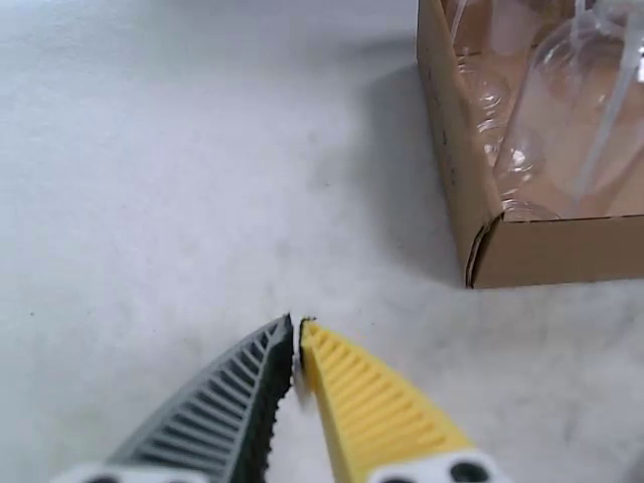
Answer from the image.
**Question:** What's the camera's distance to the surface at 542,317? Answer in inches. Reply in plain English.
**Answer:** From the lens, the surface at 542,317 is about 7.4 in away.

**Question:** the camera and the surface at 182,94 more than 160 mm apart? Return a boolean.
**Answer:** true

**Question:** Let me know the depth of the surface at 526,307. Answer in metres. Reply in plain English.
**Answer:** The surface at 526,307 lies at roughly 0.192 m from the camera.

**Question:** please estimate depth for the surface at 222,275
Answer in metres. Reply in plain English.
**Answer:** The depth of the surface at 222,275 is 0.219 m.

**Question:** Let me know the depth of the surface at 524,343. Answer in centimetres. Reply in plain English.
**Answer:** The camera sees the surface at 524,343 at a depth of 18.4 cm.

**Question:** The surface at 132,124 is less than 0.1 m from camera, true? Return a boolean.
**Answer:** false

